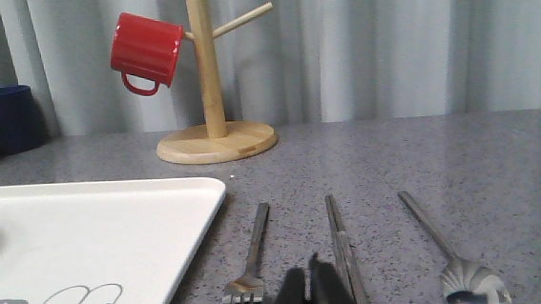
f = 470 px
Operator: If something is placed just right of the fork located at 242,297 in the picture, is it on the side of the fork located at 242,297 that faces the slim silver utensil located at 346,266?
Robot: yes
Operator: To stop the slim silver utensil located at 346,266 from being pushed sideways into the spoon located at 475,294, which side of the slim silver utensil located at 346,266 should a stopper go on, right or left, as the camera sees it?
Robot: right
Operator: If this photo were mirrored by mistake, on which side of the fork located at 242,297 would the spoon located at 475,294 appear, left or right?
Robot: left
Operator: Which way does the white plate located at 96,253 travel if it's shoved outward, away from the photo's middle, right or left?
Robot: left
